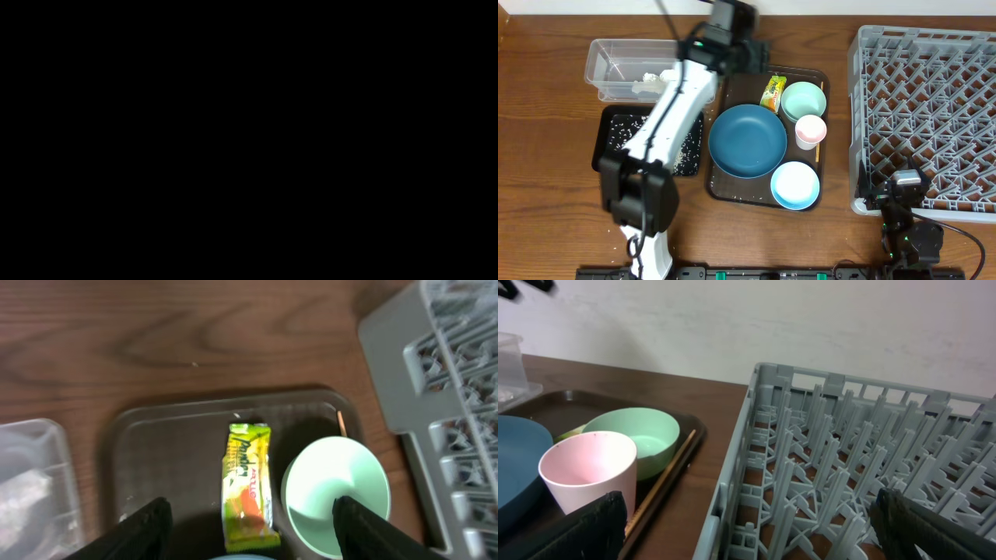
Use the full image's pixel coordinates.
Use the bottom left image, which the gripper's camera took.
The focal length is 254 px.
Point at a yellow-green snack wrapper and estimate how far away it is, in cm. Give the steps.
Position in the image: (249, 486)
Edge pixels: (222, 489), (270, 484)
Size in pixels = √((270 − 222)² + (489 − 484)²) = 48 px
Physical size ≈ 5.1 cm
Distance from the camera = focal length × physical size ÷ size in pixels = 254 × 5.1 ÷ 48 = 27.0 cm
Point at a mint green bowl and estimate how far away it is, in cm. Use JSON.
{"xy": [319, 474], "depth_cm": 29.7}
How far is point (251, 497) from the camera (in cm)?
26.5
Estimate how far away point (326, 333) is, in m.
0.347
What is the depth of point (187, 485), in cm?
26.3
